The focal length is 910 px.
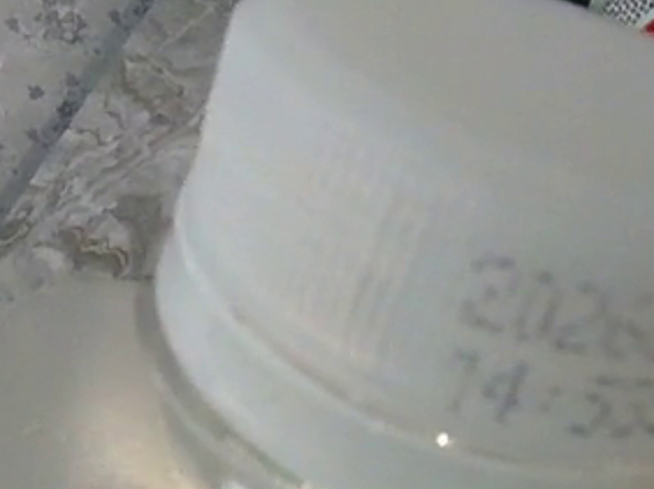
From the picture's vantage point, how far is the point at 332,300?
66 mm

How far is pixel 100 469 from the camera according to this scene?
0.240 feet

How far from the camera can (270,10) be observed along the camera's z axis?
0.074 metres

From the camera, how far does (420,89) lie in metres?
0.068

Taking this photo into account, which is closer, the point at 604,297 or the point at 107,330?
the point at 604,297

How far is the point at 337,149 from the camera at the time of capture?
65 mm

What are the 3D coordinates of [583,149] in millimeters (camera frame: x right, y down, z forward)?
(18, -7, 67)

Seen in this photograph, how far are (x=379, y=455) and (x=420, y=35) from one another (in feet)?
0.111

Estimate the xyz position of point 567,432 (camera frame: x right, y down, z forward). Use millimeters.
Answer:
(17, 14, 68)

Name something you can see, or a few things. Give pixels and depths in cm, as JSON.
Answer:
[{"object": "white screw cap", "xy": [499, 235], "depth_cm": 6.3}]

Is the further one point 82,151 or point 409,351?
point 82,151

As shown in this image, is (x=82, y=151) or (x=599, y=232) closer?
(x=599, y=232)

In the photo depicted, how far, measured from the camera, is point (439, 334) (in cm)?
6.5

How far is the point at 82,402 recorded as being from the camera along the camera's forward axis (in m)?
0.079

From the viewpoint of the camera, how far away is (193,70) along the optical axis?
23.34 inches

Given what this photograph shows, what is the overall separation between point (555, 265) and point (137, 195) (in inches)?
20.20
